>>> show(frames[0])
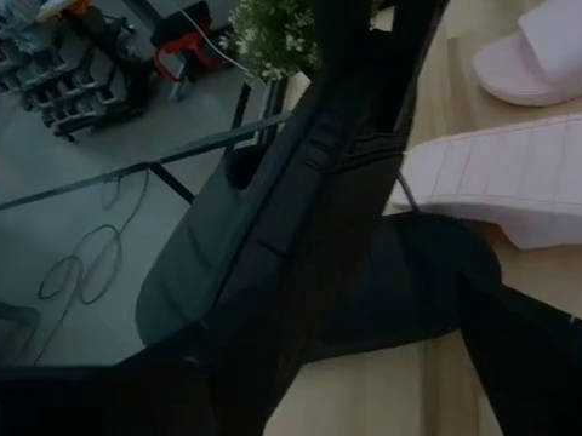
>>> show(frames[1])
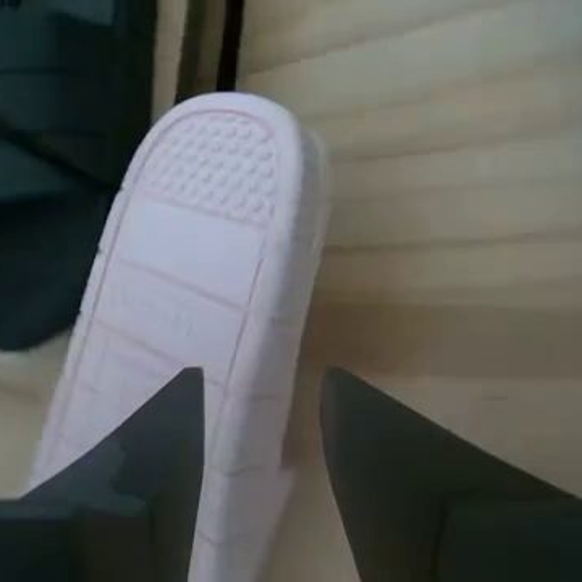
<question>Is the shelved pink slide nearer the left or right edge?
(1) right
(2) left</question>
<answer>2</answer>
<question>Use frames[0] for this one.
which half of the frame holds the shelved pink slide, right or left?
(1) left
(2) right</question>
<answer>2</answer>
